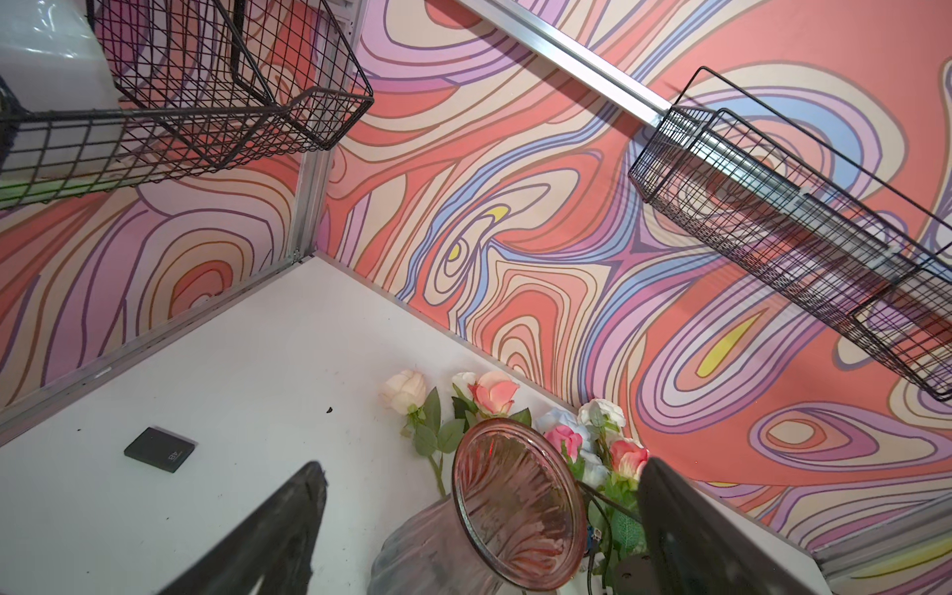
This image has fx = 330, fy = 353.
* **lateral gap from the fingertips to the small black card at (x=160, y=449):** 30 cm to the left
* **fingertip line-up move for the pink vase at (x=520, y=525):** 3 cm to the right; 17 cm down
* **forward fingertip travel left to the small black card at (x=160, y=449):** 16 cm
